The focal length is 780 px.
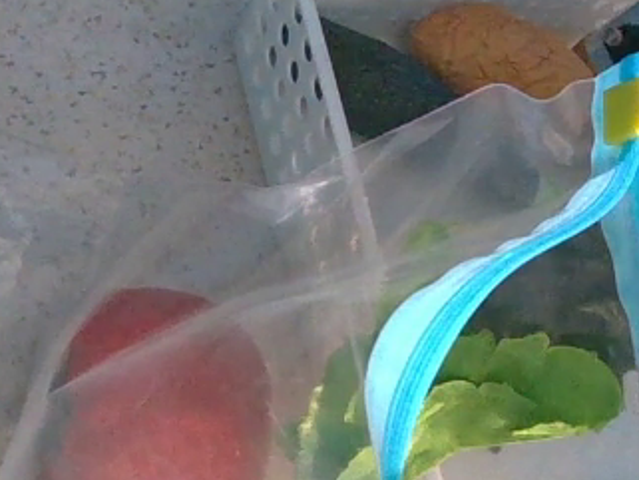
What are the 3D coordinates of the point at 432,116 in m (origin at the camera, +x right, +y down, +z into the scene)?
(0.047, -0.051, 0.319)

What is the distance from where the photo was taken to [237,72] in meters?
0.338

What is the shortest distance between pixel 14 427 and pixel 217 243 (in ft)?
0.322

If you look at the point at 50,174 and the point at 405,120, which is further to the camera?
the point at 405,120

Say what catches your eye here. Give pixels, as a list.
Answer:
- clear zip-top bag (265, 245)
- light-blue zipper (430, 325)

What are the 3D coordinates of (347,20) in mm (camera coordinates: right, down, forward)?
(13, -97, 348)

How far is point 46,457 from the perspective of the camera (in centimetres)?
24.8

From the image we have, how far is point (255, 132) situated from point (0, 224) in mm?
107

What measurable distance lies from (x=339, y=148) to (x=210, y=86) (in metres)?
0.100

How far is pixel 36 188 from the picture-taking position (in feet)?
0.945

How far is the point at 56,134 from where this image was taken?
29.7cm

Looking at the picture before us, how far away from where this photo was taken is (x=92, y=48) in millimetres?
314

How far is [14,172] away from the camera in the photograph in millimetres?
287

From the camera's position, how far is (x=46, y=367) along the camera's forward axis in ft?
0.881

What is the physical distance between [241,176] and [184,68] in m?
0.051

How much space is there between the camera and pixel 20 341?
10.58 inches

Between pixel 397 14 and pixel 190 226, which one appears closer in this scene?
pixel 190 226
